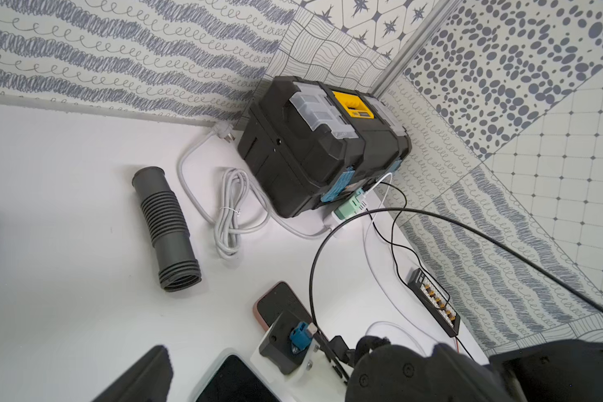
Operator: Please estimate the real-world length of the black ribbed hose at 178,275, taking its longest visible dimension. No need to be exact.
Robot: In real life, the black ribbed hose at 178,275 is about 166 mm long.
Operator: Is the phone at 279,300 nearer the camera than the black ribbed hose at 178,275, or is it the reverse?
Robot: In this photo, of the phone at 279,300 and the black ribbed hose at 178,275, the one closer to the camera is the black ribbed hose.
